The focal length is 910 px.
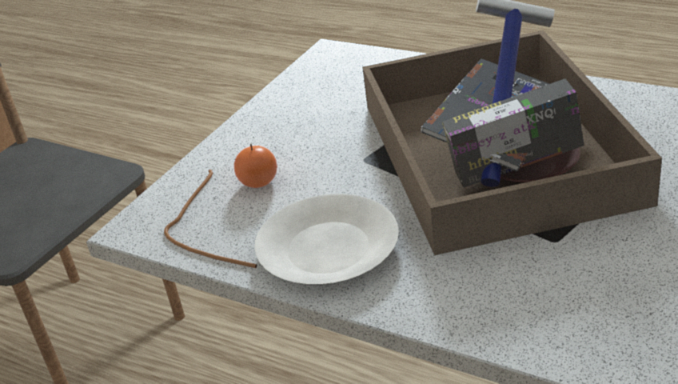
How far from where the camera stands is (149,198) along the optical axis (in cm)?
133.9

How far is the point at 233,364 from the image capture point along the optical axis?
219.5cm

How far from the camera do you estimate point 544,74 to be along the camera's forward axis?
1.470 metres

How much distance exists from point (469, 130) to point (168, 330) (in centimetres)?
136.8

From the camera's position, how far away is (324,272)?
114.6cm

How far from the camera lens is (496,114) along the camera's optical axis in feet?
3.885

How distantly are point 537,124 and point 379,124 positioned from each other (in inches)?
10.94

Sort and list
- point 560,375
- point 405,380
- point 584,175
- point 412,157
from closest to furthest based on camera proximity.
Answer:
point 560,375 < point 584,175 < point 412,157 < point 405,380

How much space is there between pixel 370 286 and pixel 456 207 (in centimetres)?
14.4

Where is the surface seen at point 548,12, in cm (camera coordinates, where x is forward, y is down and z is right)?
(131.8, -26.1, 30.3)

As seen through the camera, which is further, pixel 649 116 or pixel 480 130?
pixel 649 116

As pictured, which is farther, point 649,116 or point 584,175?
point 649,116

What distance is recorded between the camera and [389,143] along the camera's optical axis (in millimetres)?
1322

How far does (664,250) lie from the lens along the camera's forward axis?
3.628 feet

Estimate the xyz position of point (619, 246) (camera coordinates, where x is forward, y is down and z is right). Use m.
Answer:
(1.122, 0.068, 0.346)

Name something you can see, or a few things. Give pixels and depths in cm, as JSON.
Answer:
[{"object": "plate", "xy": [326, 238], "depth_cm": 120.2}, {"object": "box", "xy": [515, 130], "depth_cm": 119.0}, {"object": "hammer", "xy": [509, 54], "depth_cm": 128.6}]

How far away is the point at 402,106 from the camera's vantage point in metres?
1.464

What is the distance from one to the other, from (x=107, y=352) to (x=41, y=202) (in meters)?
0.461
